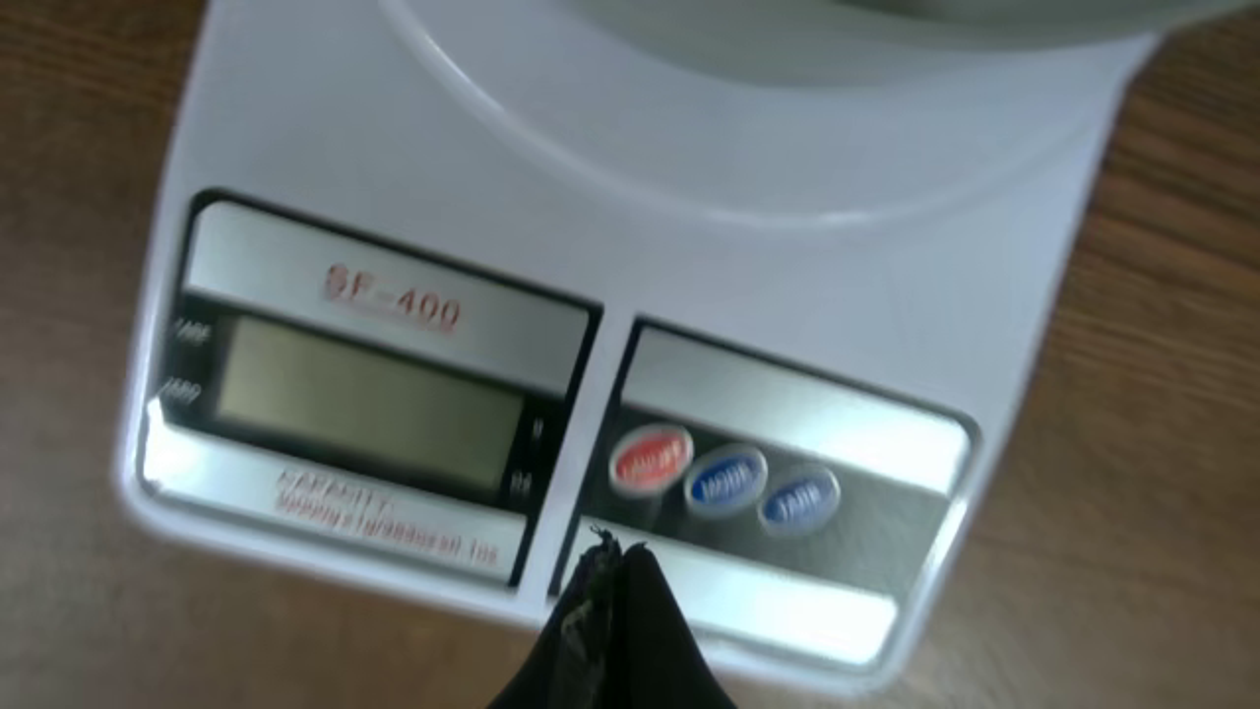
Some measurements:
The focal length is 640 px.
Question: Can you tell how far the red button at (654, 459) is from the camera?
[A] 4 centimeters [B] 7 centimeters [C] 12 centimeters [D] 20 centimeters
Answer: [C]

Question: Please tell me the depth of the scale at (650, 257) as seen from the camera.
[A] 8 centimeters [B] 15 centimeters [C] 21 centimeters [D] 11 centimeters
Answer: [D]

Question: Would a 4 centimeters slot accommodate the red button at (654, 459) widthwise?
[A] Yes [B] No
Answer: [A]

